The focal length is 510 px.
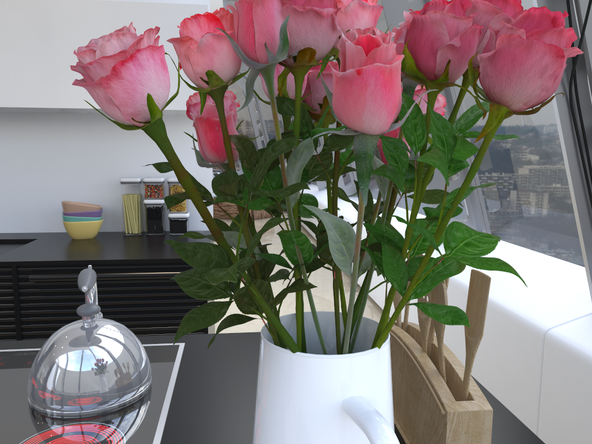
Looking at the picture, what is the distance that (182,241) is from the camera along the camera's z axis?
264 centimetres

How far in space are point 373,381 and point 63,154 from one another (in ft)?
9.30

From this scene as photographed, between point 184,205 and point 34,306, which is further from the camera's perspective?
point 184,205

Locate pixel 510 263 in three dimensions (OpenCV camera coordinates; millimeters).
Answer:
(1155, 225, 2757)

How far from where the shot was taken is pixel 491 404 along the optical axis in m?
0.93

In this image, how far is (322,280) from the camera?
5356mm

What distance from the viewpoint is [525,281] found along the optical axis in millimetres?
2476

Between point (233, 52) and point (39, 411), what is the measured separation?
0.79 meters

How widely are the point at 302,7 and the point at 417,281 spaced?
225mm

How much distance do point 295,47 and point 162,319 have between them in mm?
2025

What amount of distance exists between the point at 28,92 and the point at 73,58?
10.8 inches

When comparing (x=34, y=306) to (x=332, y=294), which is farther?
(x=332, y=294)

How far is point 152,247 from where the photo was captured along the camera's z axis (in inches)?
97.1

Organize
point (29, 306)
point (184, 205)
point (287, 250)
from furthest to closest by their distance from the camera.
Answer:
point (184, 205) > point (29, 306) > point (287, 250)

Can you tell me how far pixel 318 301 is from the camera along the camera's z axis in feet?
15.0

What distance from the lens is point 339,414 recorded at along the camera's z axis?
0.42 meters

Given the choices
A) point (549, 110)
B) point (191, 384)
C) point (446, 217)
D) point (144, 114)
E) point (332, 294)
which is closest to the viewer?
point (144, 114)

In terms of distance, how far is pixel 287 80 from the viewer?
1.71ft

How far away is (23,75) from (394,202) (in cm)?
248

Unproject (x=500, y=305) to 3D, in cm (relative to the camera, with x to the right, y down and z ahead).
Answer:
(93, 38, 233)

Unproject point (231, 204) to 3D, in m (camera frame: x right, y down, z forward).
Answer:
(-1.27, -0.34, 10.10)

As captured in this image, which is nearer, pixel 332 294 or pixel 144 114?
pixel 144 114

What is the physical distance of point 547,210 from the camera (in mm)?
2686
